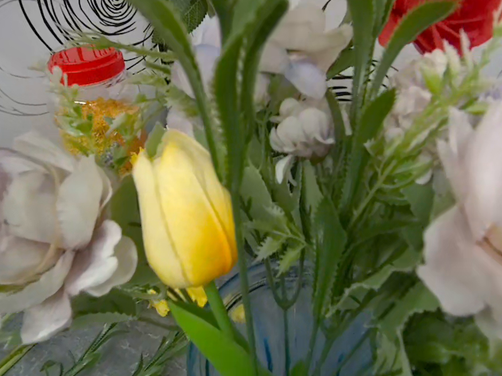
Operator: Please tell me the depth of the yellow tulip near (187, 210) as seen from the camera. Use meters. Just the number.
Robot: 0.110
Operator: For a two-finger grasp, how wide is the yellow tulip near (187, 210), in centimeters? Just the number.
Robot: 2.6
